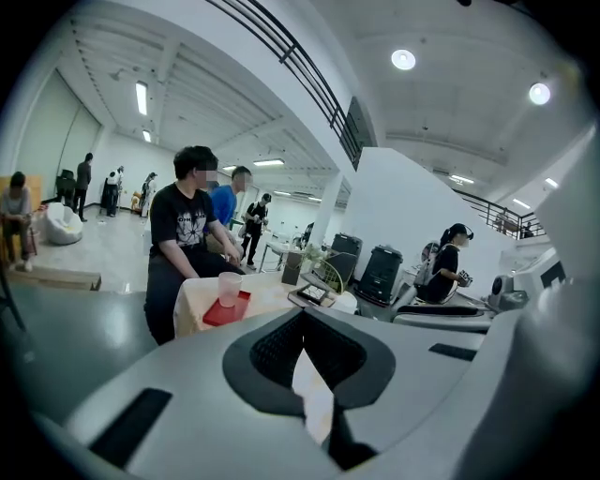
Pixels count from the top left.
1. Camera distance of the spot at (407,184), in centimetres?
Close to 277.3 centimetres.
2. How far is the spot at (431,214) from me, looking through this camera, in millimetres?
About 2464 millimetres.
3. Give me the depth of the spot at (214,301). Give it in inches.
I'd say 16.0 inches.
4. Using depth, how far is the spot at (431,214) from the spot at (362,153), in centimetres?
244.2 centimetres
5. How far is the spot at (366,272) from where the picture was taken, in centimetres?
I'd say 252.4 centimetres.
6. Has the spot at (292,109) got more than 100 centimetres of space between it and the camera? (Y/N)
Y
